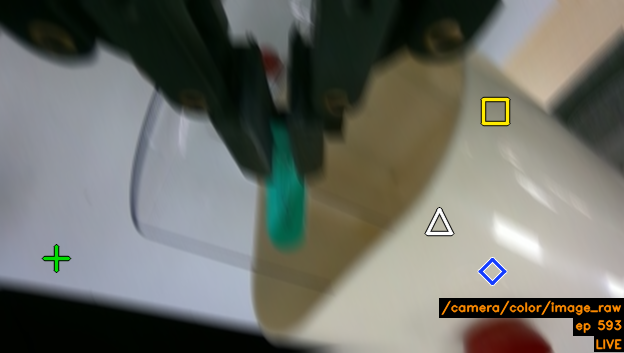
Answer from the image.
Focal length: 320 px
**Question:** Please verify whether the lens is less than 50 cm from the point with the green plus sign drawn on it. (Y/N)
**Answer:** Y

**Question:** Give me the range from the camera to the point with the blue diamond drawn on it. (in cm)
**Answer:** 9.1 cm

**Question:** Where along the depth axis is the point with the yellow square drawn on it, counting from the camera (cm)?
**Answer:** 8.1 cm

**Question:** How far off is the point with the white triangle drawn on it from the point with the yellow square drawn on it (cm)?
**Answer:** 3.2 cm

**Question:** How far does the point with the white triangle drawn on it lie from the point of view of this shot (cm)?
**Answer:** 7.7 cm

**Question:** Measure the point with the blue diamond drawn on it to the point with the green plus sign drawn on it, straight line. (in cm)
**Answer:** 41.9 cm

